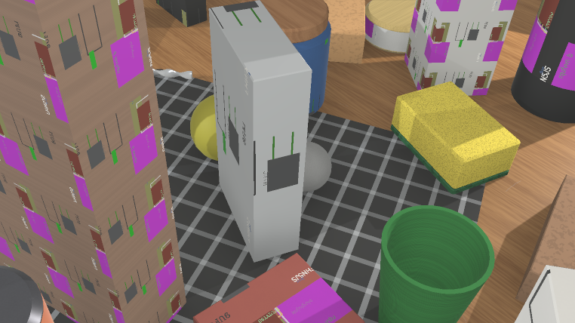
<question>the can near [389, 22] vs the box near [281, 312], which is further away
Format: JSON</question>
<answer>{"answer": "can"}</answer>
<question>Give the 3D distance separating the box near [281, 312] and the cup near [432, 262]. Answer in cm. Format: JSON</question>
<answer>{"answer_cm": 11.1}</answer>
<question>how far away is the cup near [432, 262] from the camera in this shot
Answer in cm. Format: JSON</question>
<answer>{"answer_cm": 40.8}</answer>
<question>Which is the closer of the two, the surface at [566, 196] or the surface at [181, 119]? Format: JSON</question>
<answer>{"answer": "surface at [566, 196]"}</answer>
